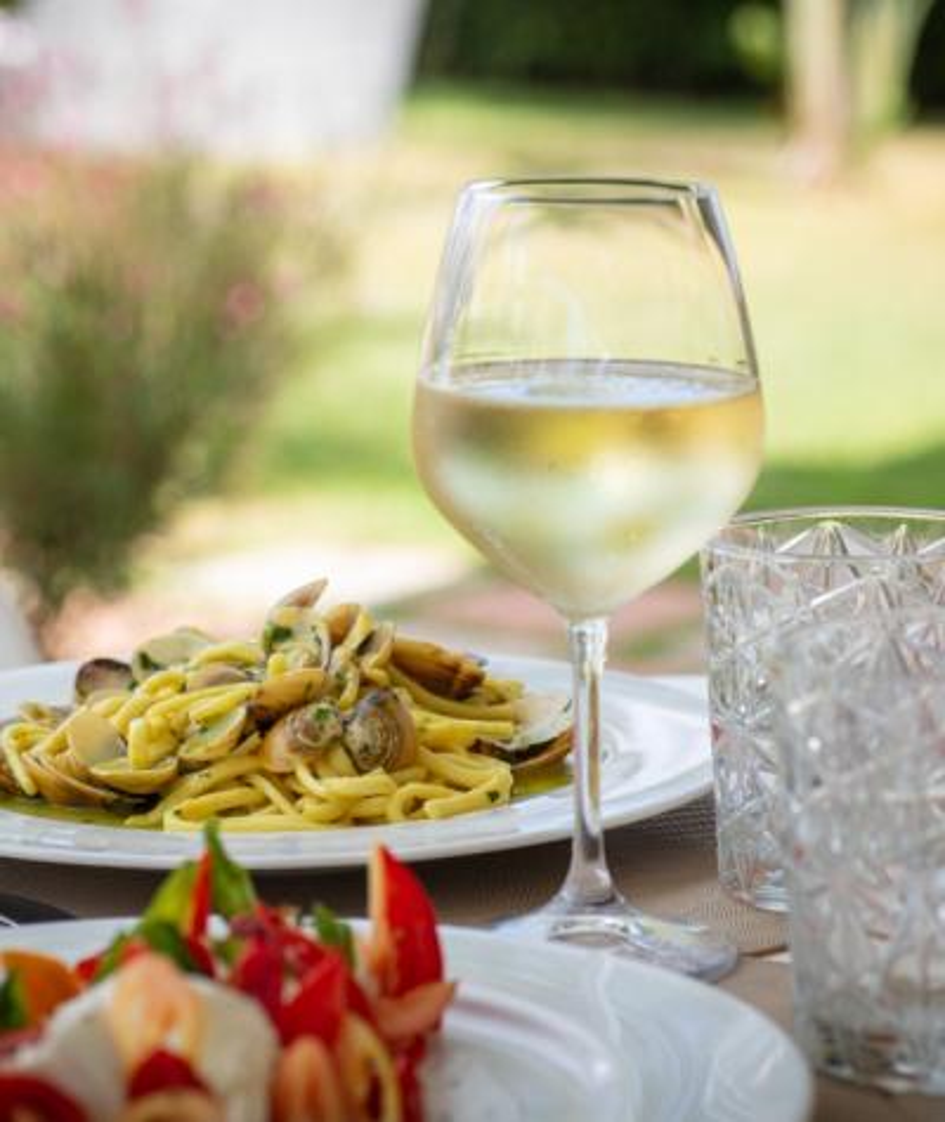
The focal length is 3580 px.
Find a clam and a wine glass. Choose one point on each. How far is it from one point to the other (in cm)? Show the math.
Clam: pixel (62, 785), depth: about 112.1 cm
Wine glass: pixel (591, 442), depth: about 100.7 cm
Gap in the image plane: about 19.2 cm
Depth gap = 112.1 - 100.7 = 11.4 cm
Distance = sqrt(gap in the image plane^2 + depth gap^2) = sqrt(19.2^2 + 11.4^2) = 22.3 cm
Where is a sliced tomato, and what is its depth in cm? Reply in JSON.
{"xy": [400, 927], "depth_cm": 86.8}
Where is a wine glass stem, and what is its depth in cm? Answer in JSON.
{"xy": [587, 768], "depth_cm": 102.4}
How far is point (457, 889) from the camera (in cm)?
107.8
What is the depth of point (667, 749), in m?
1.190
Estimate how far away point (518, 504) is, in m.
1.020
